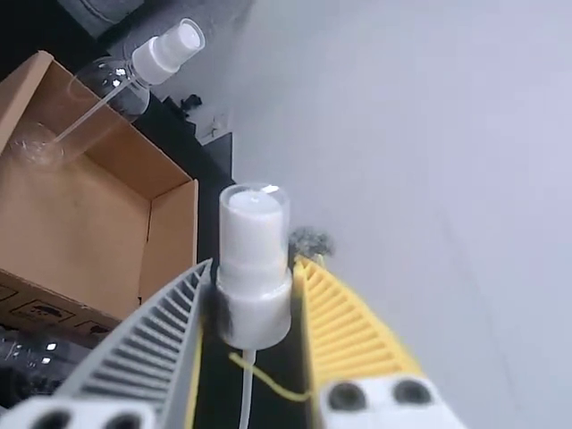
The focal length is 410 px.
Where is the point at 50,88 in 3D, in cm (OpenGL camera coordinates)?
(-15.2, 8.2, -27.4)

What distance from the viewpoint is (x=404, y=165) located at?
0.911 m

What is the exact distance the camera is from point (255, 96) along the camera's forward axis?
1.399 metres

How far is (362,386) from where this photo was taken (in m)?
0.079

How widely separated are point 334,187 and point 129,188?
70.9cm

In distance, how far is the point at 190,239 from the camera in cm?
32.4

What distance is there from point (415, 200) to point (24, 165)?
29.51 inches

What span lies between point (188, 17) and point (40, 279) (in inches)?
17.55

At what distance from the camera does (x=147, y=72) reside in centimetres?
24.1

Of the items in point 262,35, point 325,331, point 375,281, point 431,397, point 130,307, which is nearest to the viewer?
point 431,397

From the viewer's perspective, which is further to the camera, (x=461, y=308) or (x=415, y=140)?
(x=415, y=140)

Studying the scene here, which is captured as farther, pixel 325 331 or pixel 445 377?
pixel 445 377

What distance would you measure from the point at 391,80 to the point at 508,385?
72.6 centimetres

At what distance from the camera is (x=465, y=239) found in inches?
30.34

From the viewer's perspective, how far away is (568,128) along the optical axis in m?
0.731

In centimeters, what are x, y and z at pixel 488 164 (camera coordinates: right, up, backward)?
(41.6, 9.0, -79.6)

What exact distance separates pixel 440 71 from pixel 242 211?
0.982 meters

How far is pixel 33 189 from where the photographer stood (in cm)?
27.7

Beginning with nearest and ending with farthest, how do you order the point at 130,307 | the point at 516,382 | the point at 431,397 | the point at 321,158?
the point at 431,397 < the point at 130,307 < the point at 516,382 < the point at 321,158

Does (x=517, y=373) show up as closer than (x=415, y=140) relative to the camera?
Yes

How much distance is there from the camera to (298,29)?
1370 mm

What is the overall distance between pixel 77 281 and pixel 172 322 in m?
0.212

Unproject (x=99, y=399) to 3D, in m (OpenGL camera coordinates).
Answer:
(-0.033, -0.035, -0.075)
